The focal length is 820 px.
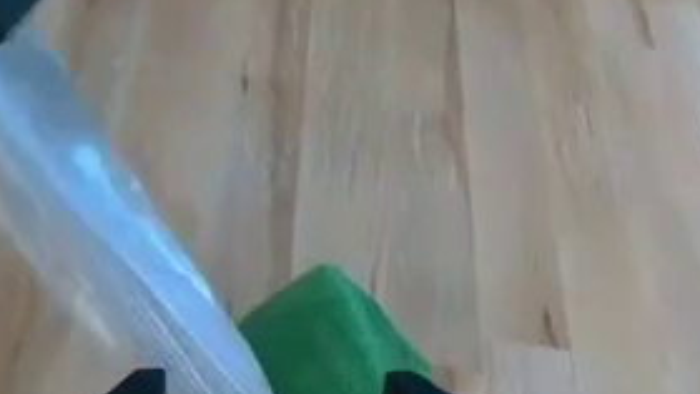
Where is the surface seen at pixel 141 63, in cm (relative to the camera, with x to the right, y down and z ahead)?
(-10.5, -6.7, 40.3)

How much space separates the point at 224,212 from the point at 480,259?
122 mm

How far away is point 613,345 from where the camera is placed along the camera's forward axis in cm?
39.0

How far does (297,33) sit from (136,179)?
13.9 centimetres

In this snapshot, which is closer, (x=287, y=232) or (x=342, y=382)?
(x=342, y=382)

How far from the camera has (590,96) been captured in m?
0.497

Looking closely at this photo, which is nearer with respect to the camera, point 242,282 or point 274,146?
point 242,282

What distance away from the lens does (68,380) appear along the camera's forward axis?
0.956ft

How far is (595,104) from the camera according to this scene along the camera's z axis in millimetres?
493

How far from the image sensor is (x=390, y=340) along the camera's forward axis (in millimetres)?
303

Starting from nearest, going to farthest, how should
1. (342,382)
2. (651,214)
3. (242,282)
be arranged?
(342,382)
(242,282)
(651,214)

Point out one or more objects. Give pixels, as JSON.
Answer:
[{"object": "strip", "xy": [116, 239]}]

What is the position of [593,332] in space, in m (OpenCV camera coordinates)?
(0.108, 0.062, 0.390)

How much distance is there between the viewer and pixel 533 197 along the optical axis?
432mm

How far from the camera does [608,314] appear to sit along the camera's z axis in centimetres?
40.0

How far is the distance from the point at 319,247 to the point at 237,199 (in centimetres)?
4.3

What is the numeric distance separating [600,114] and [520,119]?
0.053m

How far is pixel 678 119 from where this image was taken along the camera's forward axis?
508mm
